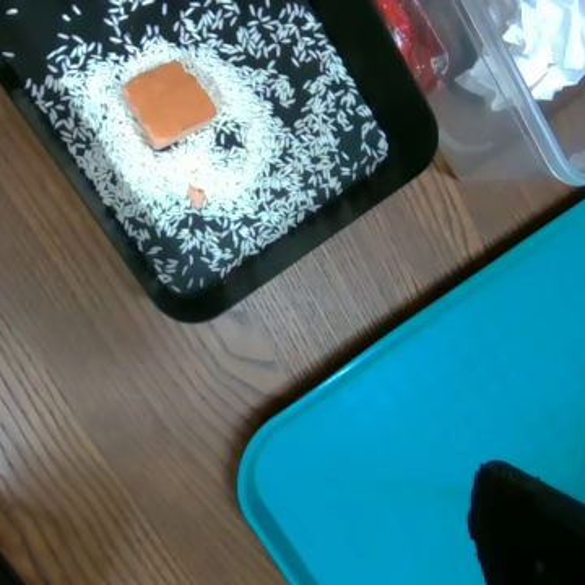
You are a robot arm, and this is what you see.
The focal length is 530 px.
Q: In the gripper's own coordinates, how far up or down is the orange cube at pixel (173, 99) from its approach axis in centimetres?
A: up: 4.2cm
Q: With respect to the gripper, is the orange cube at pixel (173, 99) located on the left or on the right?
A: left
Q: Compute the distance from the fingertips to the black tray at pixel (353, 179). (Unit: centimetres)
A: 26.8cm
Q: How far forward along the gripper's pointing direction does the orange cube at pixel (173, 99) sit relative to the gripper's fingertips in centimetres?
A: 22.8cm
